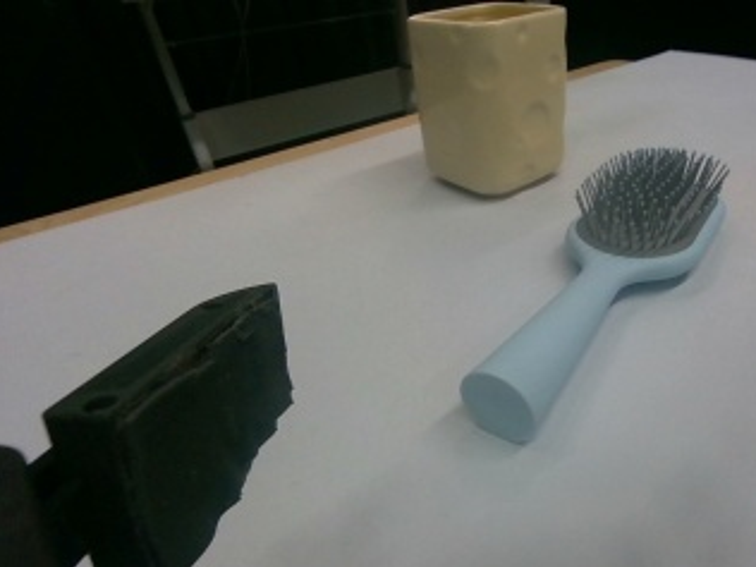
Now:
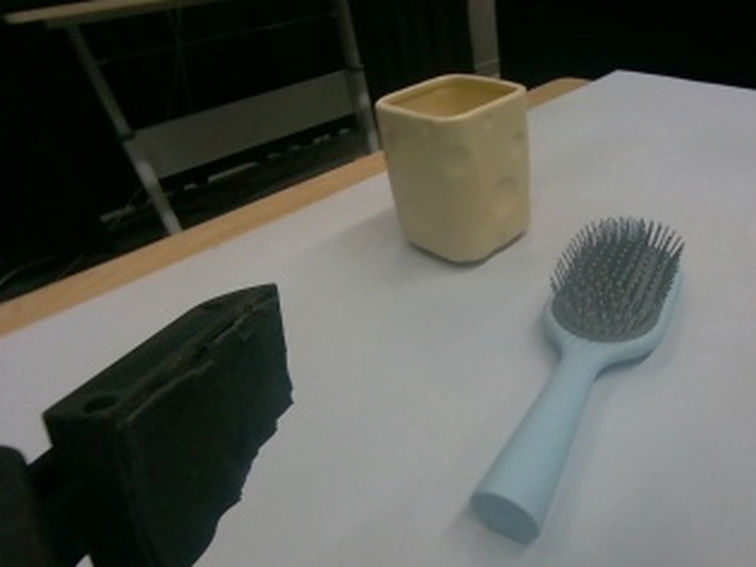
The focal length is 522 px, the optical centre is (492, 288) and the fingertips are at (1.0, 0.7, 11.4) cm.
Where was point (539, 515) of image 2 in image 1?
[538, 411]
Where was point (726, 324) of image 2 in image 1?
out of view
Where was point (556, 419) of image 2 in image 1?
[568, 319]
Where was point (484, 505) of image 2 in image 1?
[476, 390]
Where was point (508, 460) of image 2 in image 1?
[511, 348]
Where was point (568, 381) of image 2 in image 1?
[586, 288]
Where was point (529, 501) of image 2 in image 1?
[529, 390]
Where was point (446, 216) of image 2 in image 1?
[471, 139]
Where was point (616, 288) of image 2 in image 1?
[647, 206]
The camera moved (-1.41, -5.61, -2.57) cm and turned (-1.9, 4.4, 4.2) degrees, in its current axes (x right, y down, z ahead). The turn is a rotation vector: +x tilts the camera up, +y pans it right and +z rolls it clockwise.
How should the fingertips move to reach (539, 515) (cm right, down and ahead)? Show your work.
In image 1: (538, 411)
Lens distortion: small
Corrected for the turn = (538, 411) rotated by (1.9, -4.4, -4.2) degrees = (506, 390)
Shift in y = 390 − 515 = -125 px
Pixels from centre = 390 − 288 = 102 px
Depth = (focal length × move down − pixels from centre × move ahead) / shift = (522 × (-5.61) − 102 × (-2.57)) / (-125) = (-2928.42 − (-262.14)) / (-125) = -2666.28 / (-125) = 21.3 cm
Right of the camera = (x − centre x) × depth / focal length = (539 − 492) × 21.3 / 522 = 1.9 cm
Down from the camera = (y − centre y) × depth / focal length = (515 − 288) × 21.3 / 522 = 9.3 cm
Offset = (right, down, depth) − fingertips = (1.9, 9.3, 21.3) − (1.0, 0.7, 11.4) = (0.9, 8.6, 9.9) cm
Between the fingers? no
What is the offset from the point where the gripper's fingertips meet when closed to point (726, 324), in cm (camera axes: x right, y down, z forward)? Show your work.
In image 1: out of view, so can't triangulate
Estimated depth ≈ 31.4 cm
Right of the camera = (x − centre x) × depth / focal length = (726 − 492) × 31.4 / 522 = 14.1 cm
Down from the camera = (y − centre y) × depth / focal length = (324 − 288) × 31.4 / 522 = 2.2 cm
Offset = (right, down, depth) − fingertips = (14.1, 2.2, 31.4) − (1.0, 0.7, 11.4) = (13.1, 1.5, 20.0) cm
Between the fingers? no
